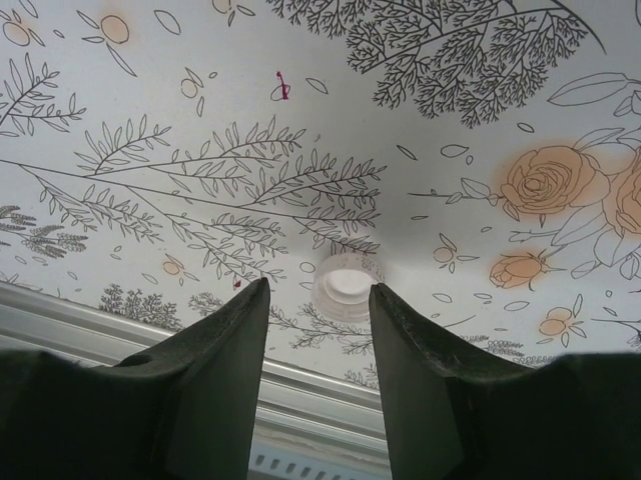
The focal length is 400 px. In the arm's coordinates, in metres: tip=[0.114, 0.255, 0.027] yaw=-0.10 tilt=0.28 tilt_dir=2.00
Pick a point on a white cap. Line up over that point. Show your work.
White cap: at (347, 284)
Going straight down, the gripper lands at: (324, 259)
Gap right in the picture ≈ 0.009 m
Gap up in the picture ≈ -0.013 m
Picture right, in the arm's axes = (cos(yaw), sin(yaw)) = (cos(-0.10), sin(-0.10)) = (0.995, -0.100)
Picture up, in the arm's axes = (-sin(yaw), cos(yaw)) = (0.100, 0.995)
Move = gap right × picture right + gap up × picture up = 0.009 × (0.995, -0.100) + (-0.013) × (0.100, 0.995) = (0.008, -0.014) m
Target = tip + move = (0.114, 0.255) + (0.008, -0.014) = (0.122, 0.241) m
Length of the move = √(0.008² + (-0.014)²) = 0.016 m
Lined up already (within 0.02 m)? 0.016 < 0.02, so yes
